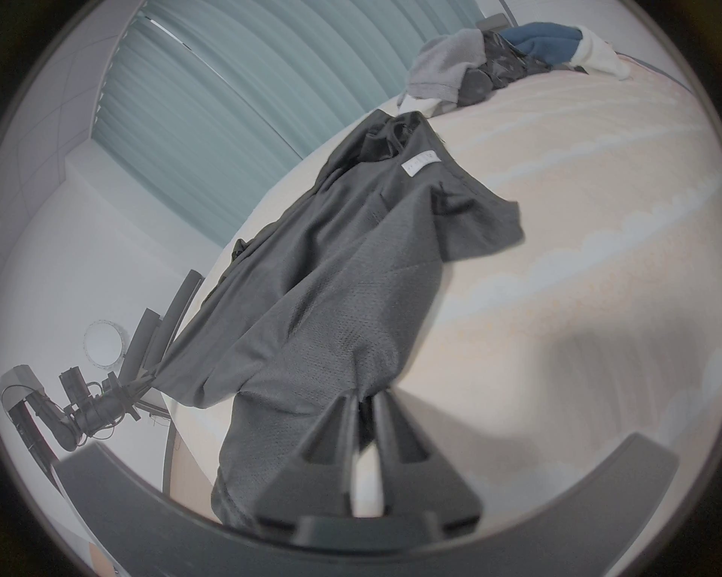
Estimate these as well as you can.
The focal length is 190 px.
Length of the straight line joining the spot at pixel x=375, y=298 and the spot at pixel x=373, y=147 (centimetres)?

19.8 cm

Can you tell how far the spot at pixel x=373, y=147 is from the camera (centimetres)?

19.4 cm

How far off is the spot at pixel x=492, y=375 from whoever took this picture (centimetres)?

5.8 cm

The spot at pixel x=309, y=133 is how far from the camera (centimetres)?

117.5 cm

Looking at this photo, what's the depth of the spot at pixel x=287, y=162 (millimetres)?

1358 mm

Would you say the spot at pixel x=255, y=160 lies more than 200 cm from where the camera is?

no

